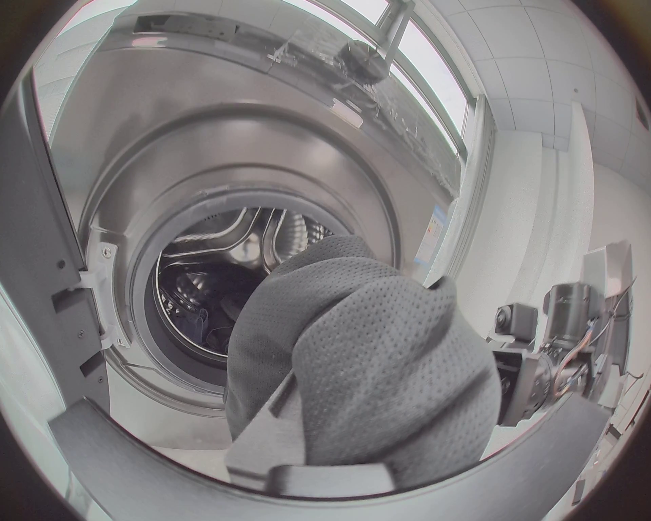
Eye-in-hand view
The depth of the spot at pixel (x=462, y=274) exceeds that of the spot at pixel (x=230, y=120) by 1.684 m.
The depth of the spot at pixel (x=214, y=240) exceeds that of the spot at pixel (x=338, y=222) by 0.188 m.
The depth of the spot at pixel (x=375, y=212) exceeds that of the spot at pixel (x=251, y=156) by 0.082 m.
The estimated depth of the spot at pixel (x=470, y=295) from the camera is 1.688 m.
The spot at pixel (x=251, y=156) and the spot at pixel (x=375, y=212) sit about 0.157 m from each other.
